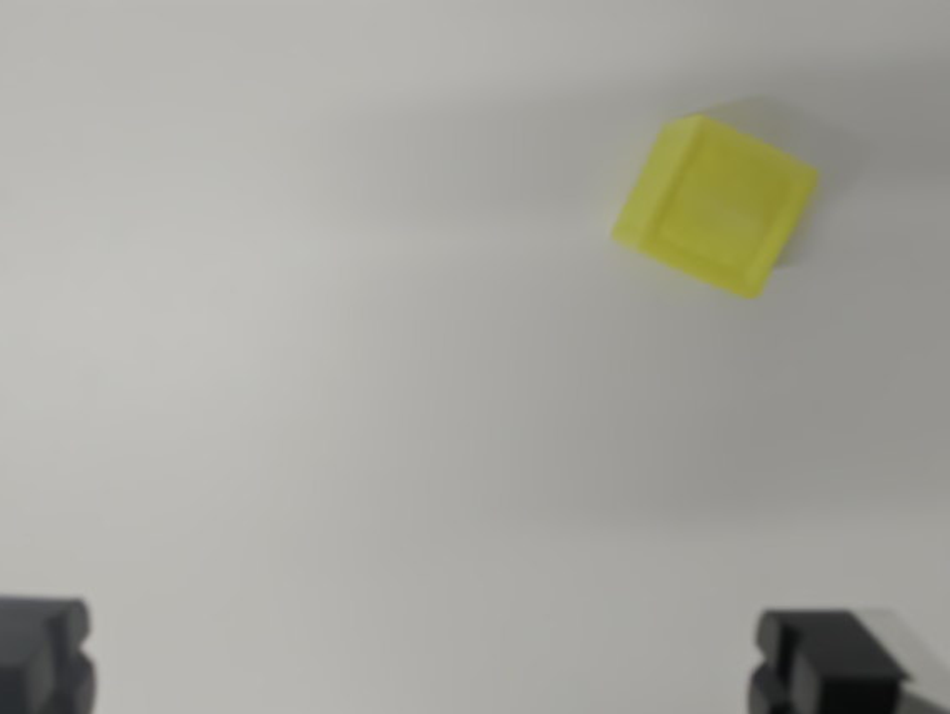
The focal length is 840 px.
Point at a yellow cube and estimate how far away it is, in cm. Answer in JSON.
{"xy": [714, 207], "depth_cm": 32.9}
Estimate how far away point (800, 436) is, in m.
0.409
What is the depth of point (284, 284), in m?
0.391
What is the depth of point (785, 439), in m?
0.410
